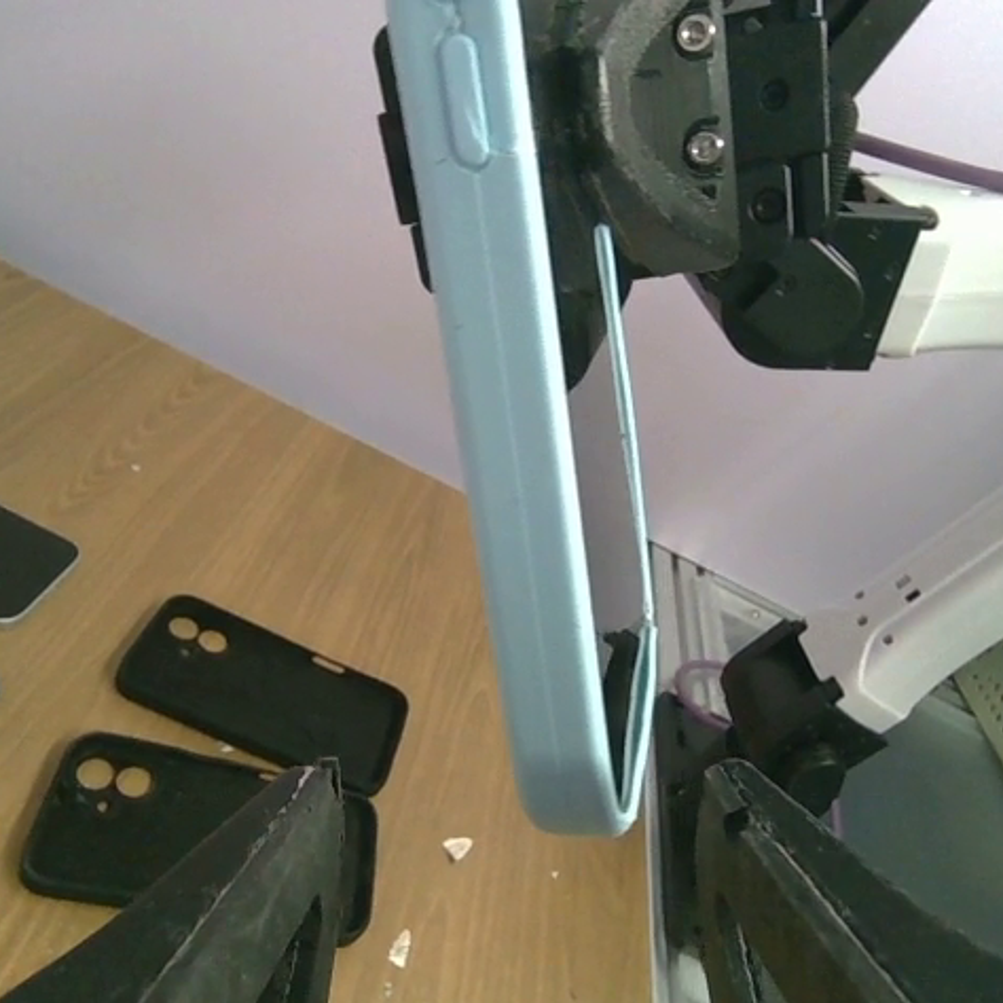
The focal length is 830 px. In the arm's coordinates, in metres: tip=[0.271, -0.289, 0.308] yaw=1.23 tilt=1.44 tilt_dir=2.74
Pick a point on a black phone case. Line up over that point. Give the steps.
Black phone case: pixel (263, 693)
Where the gripper would land: (517, 814)
Gap right in the picture ≈ -0.012 m
Gap up in the picture ≈ 0.263 m
Picture right, in the arm's axes = (cos(yaw), sin(yaw)) = (cos(1.23), sin(1.23)) = (0.334, 0.942)
Picture up, in the arm's axes = (-sin(yaw), cos(yaw)) = (-0.942, 0.334)
Move = gap right * picture right + gap up * picture up = -0.012 * (0.334, 0.942) + 0.263 * (-0.942, 0.334) = (-0.252, 0.077) m
Target = tip + move = (0.271, -0.289) + (-0.252, 0.077) = (0.019, -0.212) m
Distance to move = sqrt((-0.252)^2 + 0.077^2) = 0.264 m
Lined up to begin with (within 0.02 m)? 0.264 >= 0.02, so no
